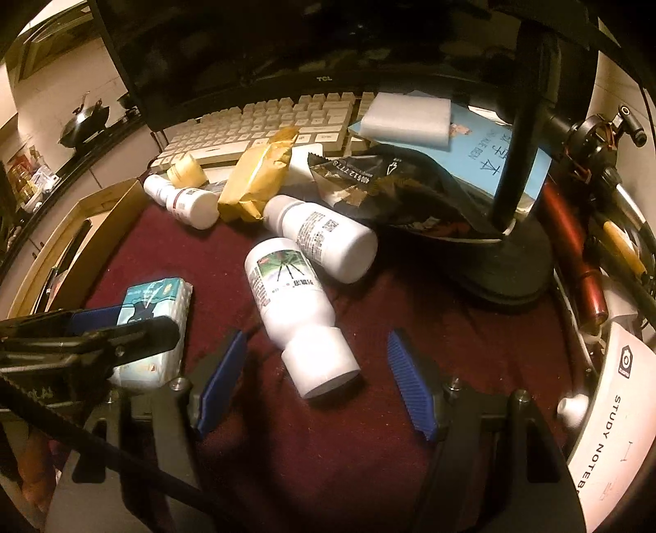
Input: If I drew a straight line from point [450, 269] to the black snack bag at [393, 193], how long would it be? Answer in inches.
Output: 2.5 in
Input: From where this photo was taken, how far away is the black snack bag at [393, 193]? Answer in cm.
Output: 9.8 cm
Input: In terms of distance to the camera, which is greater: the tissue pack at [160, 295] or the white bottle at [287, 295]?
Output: the tissue pack
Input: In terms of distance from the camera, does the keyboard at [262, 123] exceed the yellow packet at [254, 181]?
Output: yes
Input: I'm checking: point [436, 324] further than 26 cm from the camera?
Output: no
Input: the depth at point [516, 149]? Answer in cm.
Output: 9.0 cm
